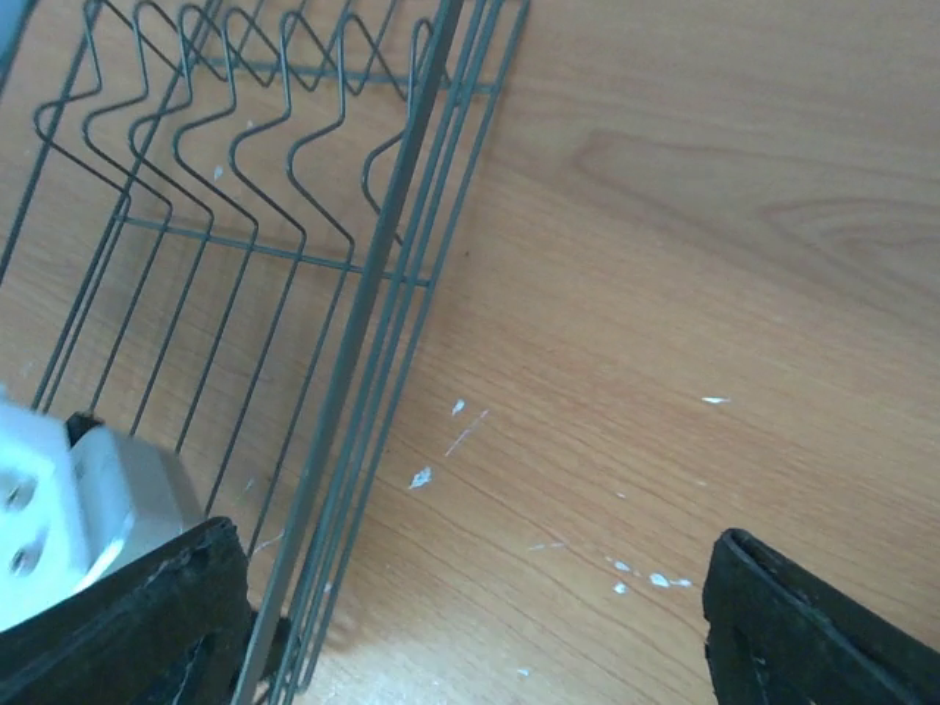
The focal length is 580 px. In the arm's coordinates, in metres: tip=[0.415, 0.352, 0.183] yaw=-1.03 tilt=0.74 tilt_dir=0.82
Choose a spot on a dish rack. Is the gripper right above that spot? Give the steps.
Dish rack: at (256, 168)
Where the gripper would land: (573, 505)
Offset right in the picture ~ -0.175 m
Offset up in the picture ~ 0.189 m
Picture right, in the arm's axes = (cos(yaw), sin(yaw)) = (cos(-1.03), sin(-1.03)) = (0.515, -0.857)
Picture up, in the arm's axes = (-sin(yaw), cos(yaw)) = (0.857, 0.515)
Move = offset right * picture right + offset up * picture up = -0.175 * (0.515, -0.857) + 0.189 * (0.857, 0.515) = (0.072, 0.247) m
New position = tip + move = (0.415, 0.352) + (0.072, 0.247) = (0.487, 0.599) m
Length of the move = sqrt(0.072**2 + 0.247**2) = 0.257 m
Lined up (within 0.02 m)? 0.257 >= 0.02, so no
